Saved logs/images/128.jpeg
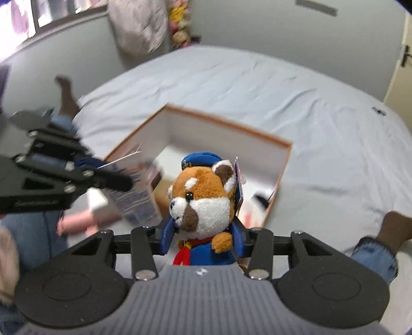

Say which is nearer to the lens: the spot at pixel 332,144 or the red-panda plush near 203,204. That would be the red-panda plush near 203,204.
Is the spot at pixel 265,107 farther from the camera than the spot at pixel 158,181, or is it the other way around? The spot at pixel 265,107.
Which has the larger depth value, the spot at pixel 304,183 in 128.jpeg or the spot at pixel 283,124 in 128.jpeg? The spot at pixel 283,124 in 128.jpeg, by depth.
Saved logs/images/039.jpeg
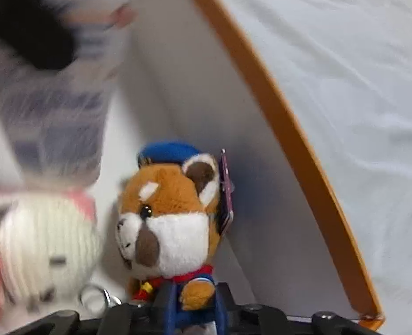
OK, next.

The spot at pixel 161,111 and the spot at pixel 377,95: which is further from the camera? The more distant is the spot at pixel 377,95.
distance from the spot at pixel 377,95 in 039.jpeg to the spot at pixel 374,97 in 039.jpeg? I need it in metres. It's about 0.008 m.
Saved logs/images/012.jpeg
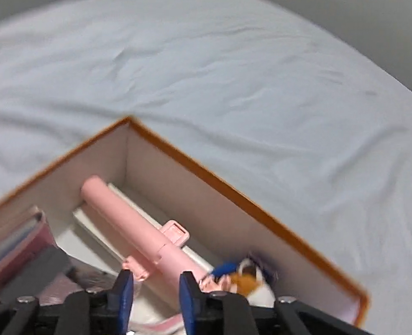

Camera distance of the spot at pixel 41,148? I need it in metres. The spot at pixel 41,148 sits about 0.426 m away.
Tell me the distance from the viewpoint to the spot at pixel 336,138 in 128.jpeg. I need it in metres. The camera is 0.452 m from the spot at pixel 336,138 in 128.jpeg.
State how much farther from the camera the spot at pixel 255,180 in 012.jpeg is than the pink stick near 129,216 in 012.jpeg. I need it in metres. Close to 0.154 m.
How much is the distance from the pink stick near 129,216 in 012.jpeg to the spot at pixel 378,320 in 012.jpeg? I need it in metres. The distance is about 0.347 m.
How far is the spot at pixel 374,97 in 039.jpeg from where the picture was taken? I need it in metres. Somewhere near 0.316 m.
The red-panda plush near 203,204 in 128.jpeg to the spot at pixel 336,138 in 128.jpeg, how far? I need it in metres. Estimated: 0.531 m.
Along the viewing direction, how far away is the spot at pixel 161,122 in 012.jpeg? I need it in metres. The camera is 0.500 m from the spot at pixel 161,122 in 012.jpeg.
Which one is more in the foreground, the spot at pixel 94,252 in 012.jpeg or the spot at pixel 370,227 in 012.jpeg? That would be the spot at pixel 94,252 in 012.jpeg.
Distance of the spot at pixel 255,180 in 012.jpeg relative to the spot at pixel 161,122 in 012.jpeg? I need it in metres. 0.177 m
